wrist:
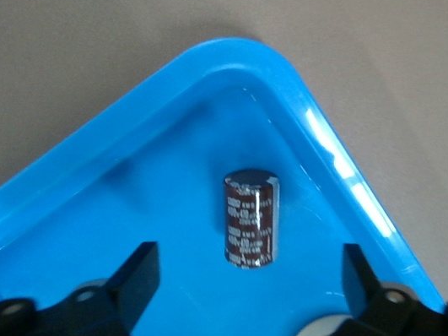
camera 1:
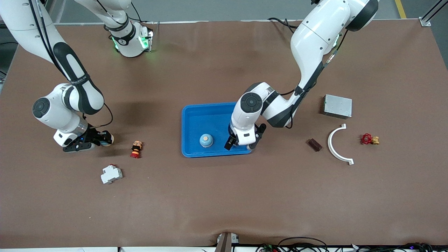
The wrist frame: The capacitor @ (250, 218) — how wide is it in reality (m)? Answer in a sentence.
The width of the capacitor @ (250, 218) is 0.028 metres.
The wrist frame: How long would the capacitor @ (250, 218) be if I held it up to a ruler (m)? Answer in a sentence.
Taking its longest dimension, the capacitor @ (250, 218) measures about 0.052 metres.
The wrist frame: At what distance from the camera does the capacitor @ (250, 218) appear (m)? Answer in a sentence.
The estimated depth of the capacitor @ (250, 218) from the camera is 0.166 metres.
